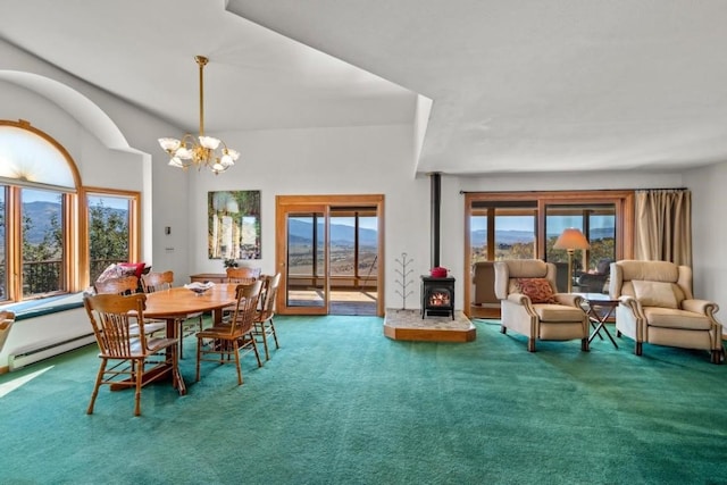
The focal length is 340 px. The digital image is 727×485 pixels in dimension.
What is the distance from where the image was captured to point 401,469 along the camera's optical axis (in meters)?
2.02

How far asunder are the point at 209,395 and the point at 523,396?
2706 millimetres

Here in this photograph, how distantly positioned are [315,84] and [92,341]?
14.1ft

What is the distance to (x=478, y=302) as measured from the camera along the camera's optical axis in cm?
638

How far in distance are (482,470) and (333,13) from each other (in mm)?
2607

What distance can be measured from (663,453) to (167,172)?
6731 mm

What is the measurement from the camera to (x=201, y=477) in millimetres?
1949

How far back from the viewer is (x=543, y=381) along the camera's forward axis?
3.27 meters

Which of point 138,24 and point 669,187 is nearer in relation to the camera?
point 138,24

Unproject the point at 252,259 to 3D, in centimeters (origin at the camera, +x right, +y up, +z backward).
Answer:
(-199, -31, -611)

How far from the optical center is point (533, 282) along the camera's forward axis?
15.5 feet

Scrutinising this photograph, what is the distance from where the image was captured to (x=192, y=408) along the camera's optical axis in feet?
8.95

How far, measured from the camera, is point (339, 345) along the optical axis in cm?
427

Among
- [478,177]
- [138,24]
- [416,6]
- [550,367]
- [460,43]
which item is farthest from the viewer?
[478,177]

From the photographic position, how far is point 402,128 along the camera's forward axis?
19.1ft

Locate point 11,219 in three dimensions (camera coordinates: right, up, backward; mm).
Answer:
(-3921, 253, -3795)

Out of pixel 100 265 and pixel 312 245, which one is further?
pixel 312 245

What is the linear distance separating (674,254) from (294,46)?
6.05 m

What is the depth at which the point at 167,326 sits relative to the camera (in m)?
3.18

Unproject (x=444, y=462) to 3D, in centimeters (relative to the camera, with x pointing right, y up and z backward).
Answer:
(50, -135, -208)

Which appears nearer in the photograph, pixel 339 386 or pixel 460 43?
pixel 460 43

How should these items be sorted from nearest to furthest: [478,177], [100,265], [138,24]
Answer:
[138,24] → [100,265] → [478,177]

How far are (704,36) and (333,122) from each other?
4.61 metres
